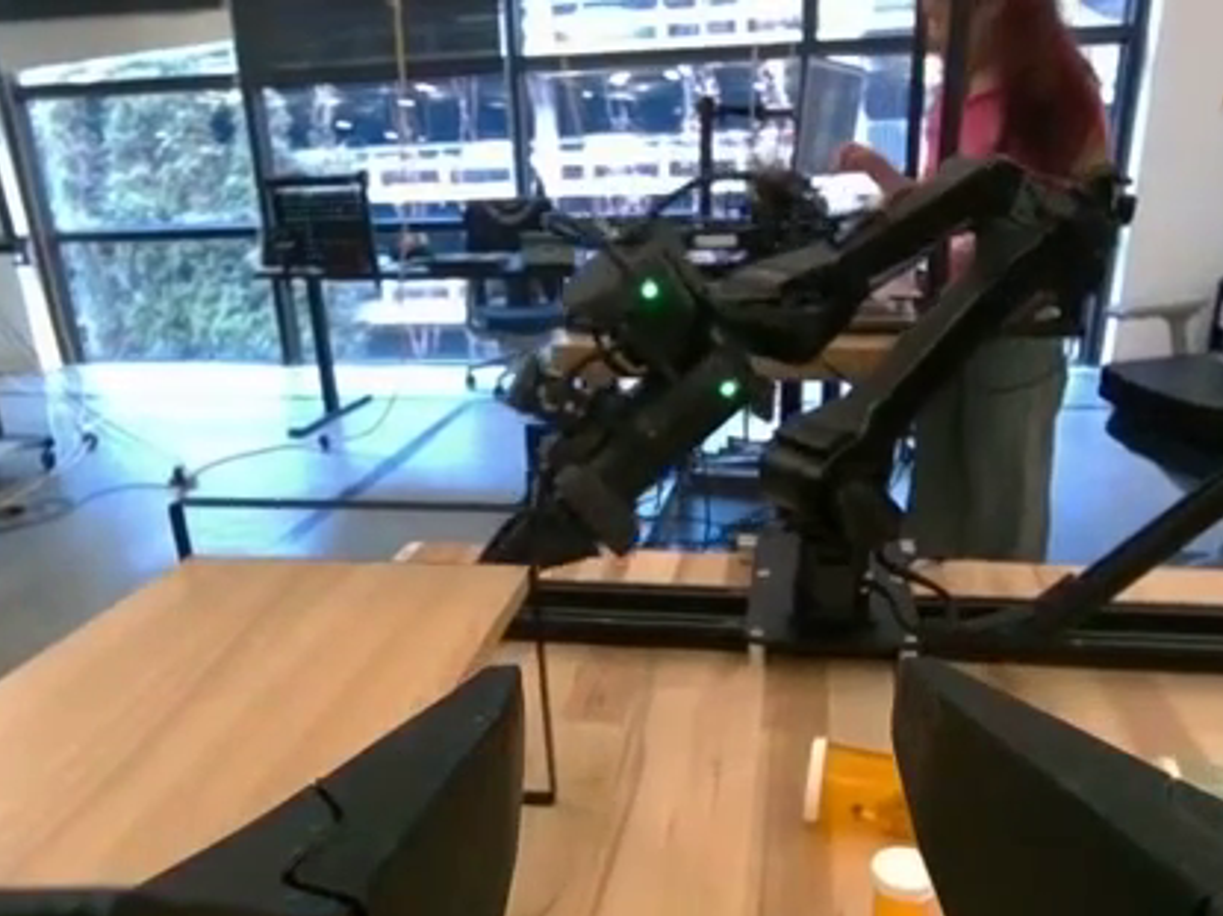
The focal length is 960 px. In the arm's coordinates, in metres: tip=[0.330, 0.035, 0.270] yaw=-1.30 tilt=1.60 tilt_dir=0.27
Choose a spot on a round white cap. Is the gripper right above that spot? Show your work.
Round white cap: at (817, 755)
Going straight down, the gripper lands: below the image
Error right in the image ≈ 0.092 m
Error up in the image ≈ 0.360 m
Image right, in the arm's axes = (cos(yaw), sin(yaw)) = (cos(-1.30), sin(-1.30)) = (0.267, -0.964)
Image up, in the arm's axes = (-sin(yaw), cos(yaw)) = (0.964, 0.267)
Move = error right × image right + error up × image up = 0.092 × (0.267, -0.964) + 0.360 × (0.964, 0.267) = (0.372, 0.007) m
Goal = tip + move = (0.330, 0.035) + (0.372, 0.007) = (0.702, 0.042) m
Length of the move = √(0.372² + 0.007²) = 0.372 m
Lined up (within 0.02 m)? 0.372 ≥ 0.02, so no
